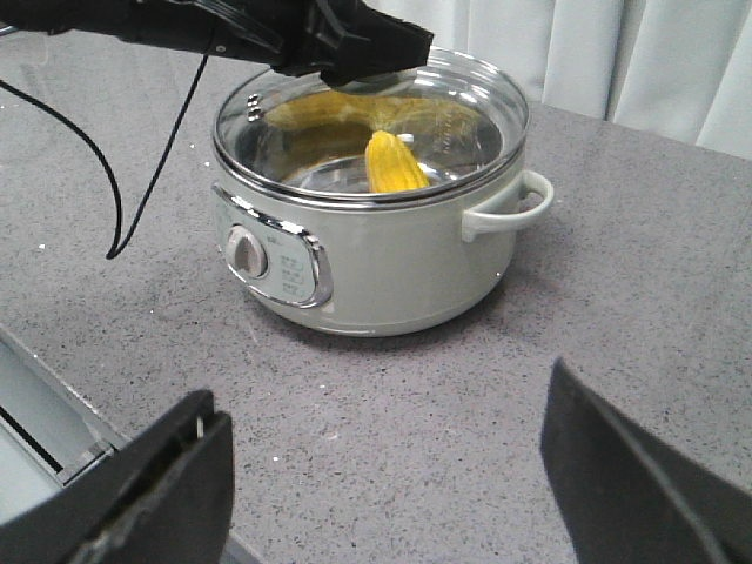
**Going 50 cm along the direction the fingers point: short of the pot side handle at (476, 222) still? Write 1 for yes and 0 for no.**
0

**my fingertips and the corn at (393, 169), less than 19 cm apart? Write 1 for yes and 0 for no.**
0

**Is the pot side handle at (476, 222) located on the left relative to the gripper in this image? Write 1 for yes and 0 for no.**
0

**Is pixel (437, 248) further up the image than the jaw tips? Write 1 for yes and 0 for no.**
1

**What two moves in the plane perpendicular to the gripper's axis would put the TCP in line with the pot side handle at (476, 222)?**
right: 6.2 cm, then down: 3.3 cm

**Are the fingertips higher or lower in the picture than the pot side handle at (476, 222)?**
lower

